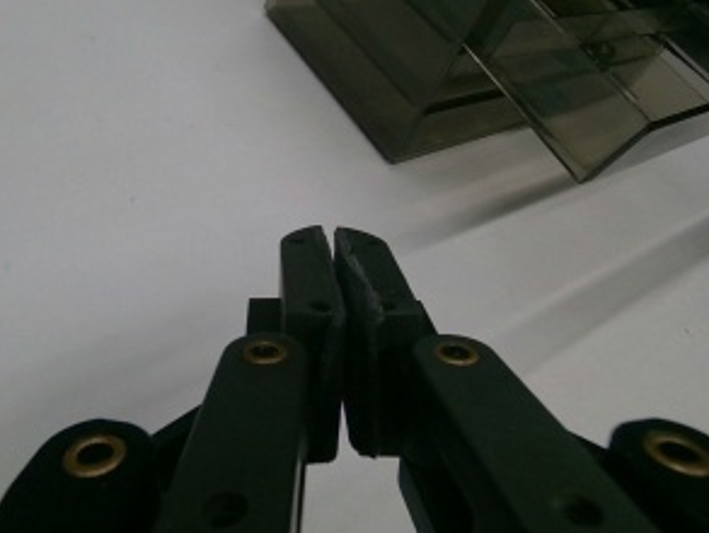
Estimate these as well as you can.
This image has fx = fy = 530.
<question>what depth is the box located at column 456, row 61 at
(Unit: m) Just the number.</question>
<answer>0.225</answer>
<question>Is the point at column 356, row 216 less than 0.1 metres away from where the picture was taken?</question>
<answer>no</answer>
